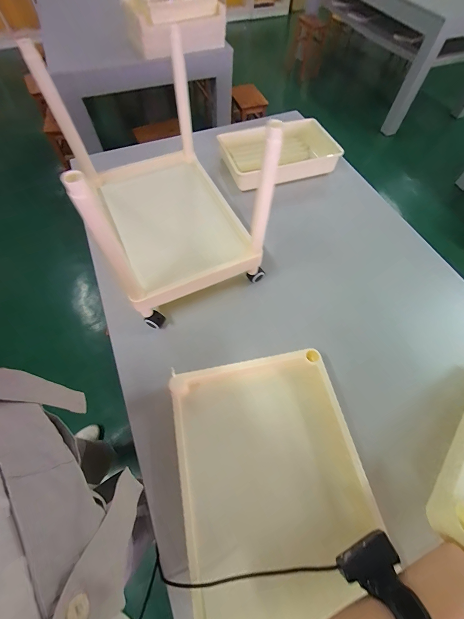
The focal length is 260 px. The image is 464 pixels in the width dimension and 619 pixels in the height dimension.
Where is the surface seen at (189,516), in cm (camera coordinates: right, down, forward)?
(-7.6, 37.3, 47.5)

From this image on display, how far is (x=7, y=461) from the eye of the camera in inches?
8.91

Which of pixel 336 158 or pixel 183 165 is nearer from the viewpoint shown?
pixel 183 165

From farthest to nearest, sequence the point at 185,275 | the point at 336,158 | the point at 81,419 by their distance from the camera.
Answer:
the point at 81,419 > the point at 336,158 > the point at 185,275

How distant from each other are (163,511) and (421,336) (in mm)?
843

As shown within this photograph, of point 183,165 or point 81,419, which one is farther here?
point 81,419

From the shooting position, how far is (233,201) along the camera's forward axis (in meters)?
0.917

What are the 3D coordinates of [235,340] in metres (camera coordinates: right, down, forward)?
(0.010, 0.091, 0.767)

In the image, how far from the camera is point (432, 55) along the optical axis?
72.86 inches

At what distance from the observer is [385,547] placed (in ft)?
1.049

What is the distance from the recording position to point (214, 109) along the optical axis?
174.6 centimetres

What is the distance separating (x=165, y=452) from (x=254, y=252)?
0.510m

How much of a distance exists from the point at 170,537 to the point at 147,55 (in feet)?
6.516

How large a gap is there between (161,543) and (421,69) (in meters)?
3.026

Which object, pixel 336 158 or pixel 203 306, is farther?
pixel 336 158

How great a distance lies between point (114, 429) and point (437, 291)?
56.00 inches

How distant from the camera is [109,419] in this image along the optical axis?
4.087 ft

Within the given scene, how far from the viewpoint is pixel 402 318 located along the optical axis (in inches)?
33.39

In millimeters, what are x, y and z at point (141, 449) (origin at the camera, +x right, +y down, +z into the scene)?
(-205, 319, 598)

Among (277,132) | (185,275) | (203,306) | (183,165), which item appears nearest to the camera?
(277,132)

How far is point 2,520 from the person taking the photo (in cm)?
19.3

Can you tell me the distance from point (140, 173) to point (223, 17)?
129.5 centimetres

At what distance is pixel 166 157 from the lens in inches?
31.57
